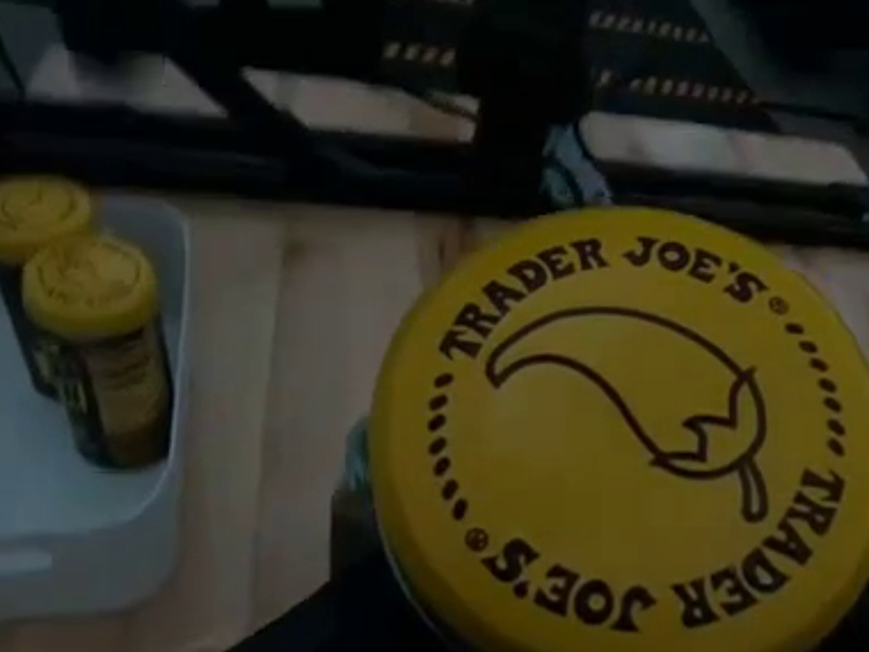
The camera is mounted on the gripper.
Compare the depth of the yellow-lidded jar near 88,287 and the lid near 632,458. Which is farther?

the yellow-lidded jar

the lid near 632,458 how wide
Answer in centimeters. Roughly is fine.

approx. 5 centimetres

